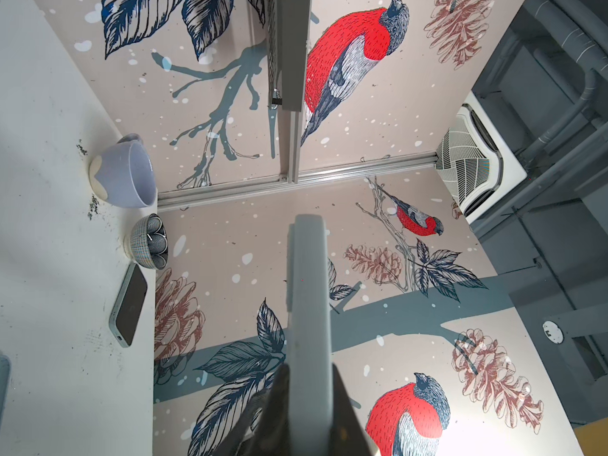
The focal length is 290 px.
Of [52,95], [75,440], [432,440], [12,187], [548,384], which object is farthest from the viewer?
[548,384]

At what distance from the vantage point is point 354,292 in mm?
803

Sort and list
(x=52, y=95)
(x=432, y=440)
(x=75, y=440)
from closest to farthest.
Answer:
(x=75, y=440)
(x=52, y=95)
(x=432, y=440)

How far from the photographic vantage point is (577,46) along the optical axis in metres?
1.526

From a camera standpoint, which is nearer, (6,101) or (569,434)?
(6,101)

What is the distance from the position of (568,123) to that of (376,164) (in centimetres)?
162.0

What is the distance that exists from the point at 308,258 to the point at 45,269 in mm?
441

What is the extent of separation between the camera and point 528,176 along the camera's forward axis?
2001 mm

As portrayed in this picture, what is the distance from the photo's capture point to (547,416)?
2.317 ft

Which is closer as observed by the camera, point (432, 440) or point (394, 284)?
point (432, 440)

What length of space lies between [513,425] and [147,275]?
3.034 feet

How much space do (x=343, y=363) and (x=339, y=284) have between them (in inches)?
7.31

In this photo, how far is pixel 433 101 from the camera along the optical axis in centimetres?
82.2

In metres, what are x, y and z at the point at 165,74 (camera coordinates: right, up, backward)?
(-0.286, 0.297, -0.578)

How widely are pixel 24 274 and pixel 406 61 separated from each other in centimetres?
80.3

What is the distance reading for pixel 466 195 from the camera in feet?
8.067

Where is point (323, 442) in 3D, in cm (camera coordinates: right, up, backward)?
(0.4, -4.5, -6.8)

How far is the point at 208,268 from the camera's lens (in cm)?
82.2

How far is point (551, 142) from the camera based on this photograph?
1.887m

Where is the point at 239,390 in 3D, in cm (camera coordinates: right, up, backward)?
(-15.4, -35.9, -70.1)

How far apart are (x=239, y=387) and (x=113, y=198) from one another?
1.592 feet

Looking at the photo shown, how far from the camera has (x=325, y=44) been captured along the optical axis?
0.603 metres

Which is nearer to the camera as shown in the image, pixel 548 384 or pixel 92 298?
pixel 92 298
